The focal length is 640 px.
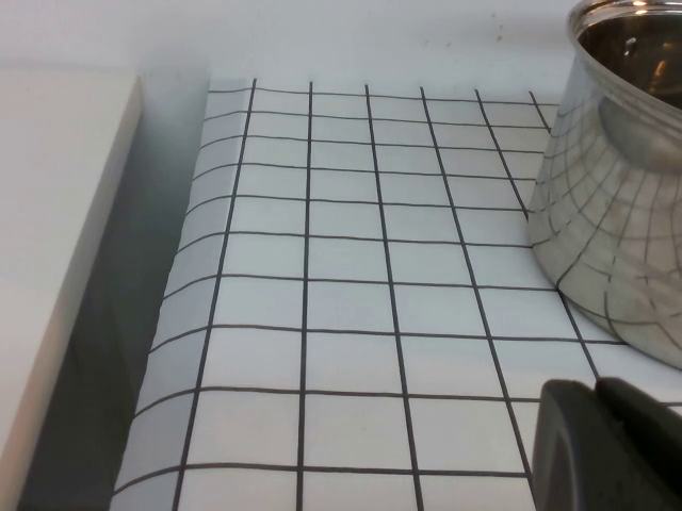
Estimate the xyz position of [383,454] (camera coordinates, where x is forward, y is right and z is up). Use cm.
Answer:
(28.1, 2.0, -8.3)

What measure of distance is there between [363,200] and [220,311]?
5.63 inches

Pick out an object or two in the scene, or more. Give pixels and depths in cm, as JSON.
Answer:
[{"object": "pot wall", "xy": [613, 213], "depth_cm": 32.1}]

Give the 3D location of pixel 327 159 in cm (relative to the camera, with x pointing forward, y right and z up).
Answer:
(47.9, -0.7, 7.8)

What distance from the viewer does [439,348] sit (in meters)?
0.334

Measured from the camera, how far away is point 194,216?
1.386ft

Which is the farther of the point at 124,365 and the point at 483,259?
the point at 124,365

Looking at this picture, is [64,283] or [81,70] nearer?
[64,283]

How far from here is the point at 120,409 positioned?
74.4cm

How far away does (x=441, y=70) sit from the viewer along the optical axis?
0.583 meters

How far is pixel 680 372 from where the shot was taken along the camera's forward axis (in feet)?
1.093

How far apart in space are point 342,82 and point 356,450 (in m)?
0.392

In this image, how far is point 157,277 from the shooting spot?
0.719 metres

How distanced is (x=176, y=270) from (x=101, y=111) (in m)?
0.213

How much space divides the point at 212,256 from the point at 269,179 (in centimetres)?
9.2

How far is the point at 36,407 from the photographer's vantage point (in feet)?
1.007

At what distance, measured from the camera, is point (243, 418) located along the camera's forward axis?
0.290m

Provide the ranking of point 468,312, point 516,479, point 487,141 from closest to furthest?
point 516,479, point 468,312, point 487,141
